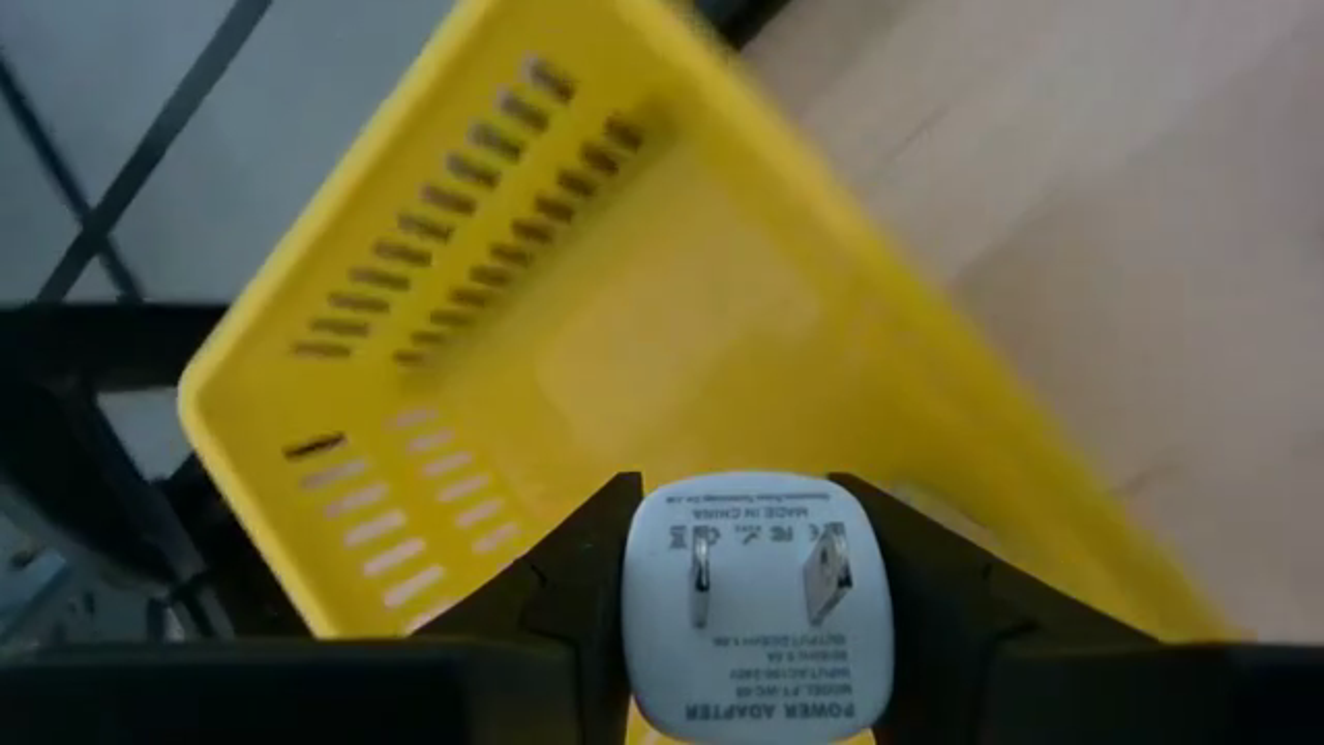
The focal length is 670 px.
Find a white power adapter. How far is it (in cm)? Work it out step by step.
Location: (756, 601)
Endpoints: (623, 607), (890, 607)
Size in pixels = 890 - 623 = 267 px
Real size ~ 3.1 cm
Depth = focal length * real size / size in pixels = 670 * 3.1 / 267 = 7.8 cm
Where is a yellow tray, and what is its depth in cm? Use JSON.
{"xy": [582, 290], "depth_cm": 14.6}
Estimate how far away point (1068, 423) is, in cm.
11.7
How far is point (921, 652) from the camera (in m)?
0.072
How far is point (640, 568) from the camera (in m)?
0.077
